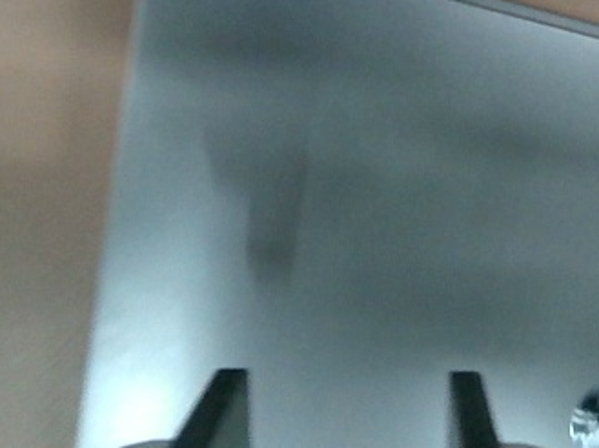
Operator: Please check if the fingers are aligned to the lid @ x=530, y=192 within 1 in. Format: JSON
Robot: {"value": false}
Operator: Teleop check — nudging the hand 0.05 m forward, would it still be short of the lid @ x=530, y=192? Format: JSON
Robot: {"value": false}
